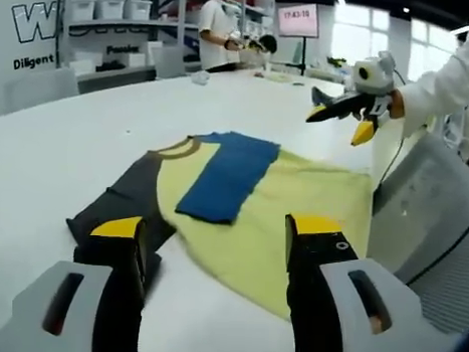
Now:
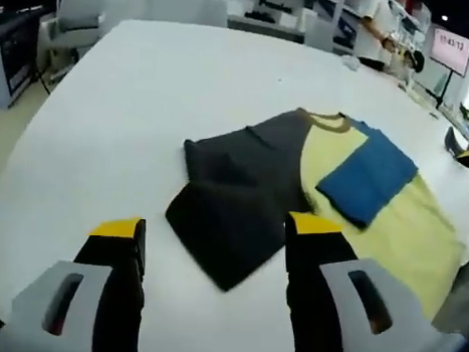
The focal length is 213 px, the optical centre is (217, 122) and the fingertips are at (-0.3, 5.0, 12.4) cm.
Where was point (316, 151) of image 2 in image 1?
[170, 181]
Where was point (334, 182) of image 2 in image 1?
[192, 199]
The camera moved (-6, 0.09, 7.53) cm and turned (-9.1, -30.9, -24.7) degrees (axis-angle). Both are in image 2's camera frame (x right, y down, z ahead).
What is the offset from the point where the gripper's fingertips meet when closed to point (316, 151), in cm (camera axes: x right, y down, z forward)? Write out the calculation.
Same point in image 1: (170, 181)
Lens distortion: too large to triangulate
Depth by eye ≈ 29.0 cm
Right of the camera ≈ 14.8 cm
Down from the camera ≈ 4.3 cm
Offset = (right, down, depth) − fingertips = (14.8, 4.3, 29.0) − (-0.3, 5.0, 12.4) = (15.1, -0.7, 16.6) cm
Between the fingers? no
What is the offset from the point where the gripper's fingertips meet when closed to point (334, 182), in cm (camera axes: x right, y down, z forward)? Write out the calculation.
Same point in image 1: (192, 199)
Lens distortion: too large to triangulate
Depth by eye ≈ 23.8 cm
Right of the camera ≈ 15.2 cm
Down from the camera ≈ 7.8 cm
Offset = (right, down, depth) − fingertips = (15.2, 7.8, 23.8) − (-0.3, 5.0, 12.4) = (15.5, 2.8, 11.4) cm
Between the fingers? no
